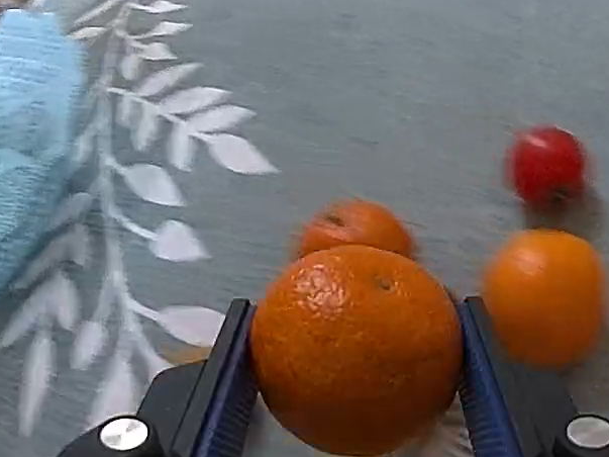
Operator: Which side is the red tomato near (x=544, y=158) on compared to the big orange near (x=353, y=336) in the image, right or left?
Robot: Right
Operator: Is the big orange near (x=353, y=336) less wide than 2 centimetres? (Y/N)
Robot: N
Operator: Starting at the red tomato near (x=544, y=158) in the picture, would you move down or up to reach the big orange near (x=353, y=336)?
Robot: Down
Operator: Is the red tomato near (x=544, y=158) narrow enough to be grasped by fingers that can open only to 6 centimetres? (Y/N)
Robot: Y
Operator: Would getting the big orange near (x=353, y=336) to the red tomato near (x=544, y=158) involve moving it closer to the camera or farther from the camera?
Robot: Farther
